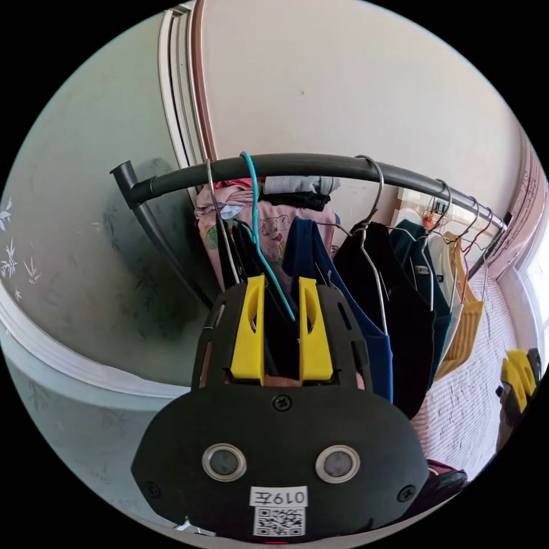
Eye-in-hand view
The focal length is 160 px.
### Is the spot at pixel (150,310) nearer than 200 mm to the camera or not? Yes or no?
no

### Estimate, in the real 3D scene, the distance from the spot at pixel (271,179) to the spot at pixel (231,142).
approximately 372 mm

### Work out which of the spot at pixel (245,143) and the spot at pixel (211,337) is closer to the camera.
the spot at pixel (211,337)

